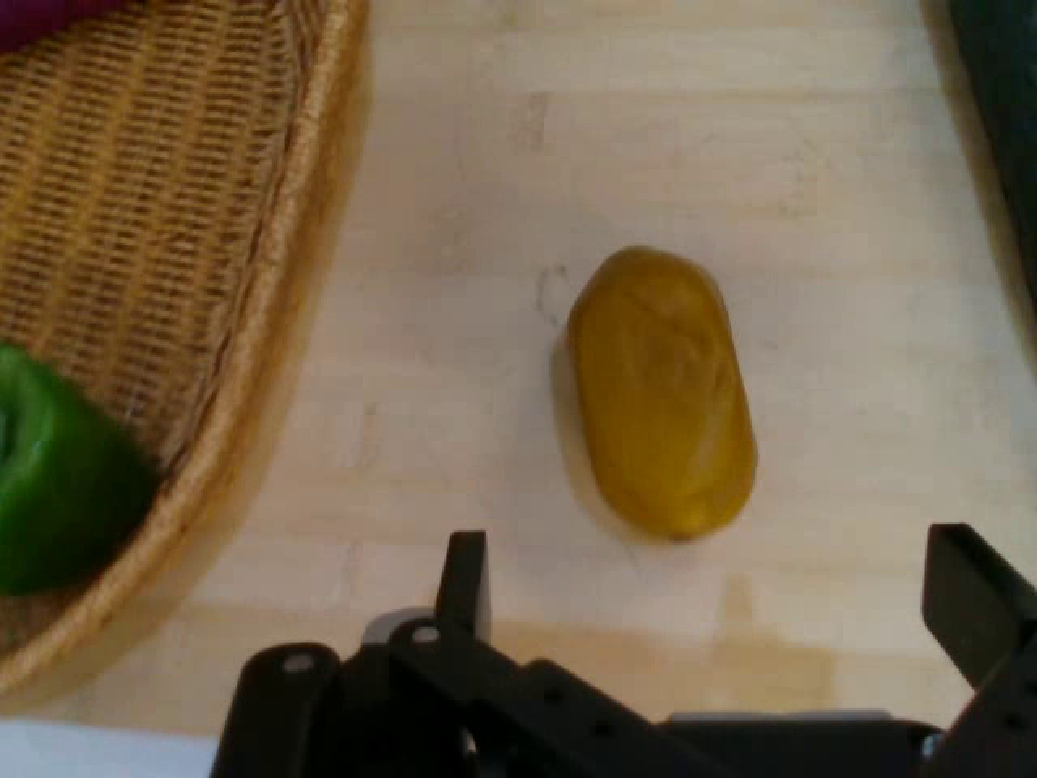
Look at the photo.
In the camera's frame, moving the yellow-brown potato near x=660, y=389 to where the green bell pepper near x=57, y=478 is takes 6.6 inches to the left, 1.0 inches down and 0.3 inches back.
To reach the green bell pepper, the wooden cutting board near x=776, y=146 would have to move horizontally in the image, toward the left.
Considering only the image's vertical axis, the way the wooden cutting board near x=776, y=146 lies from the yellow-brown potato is up.
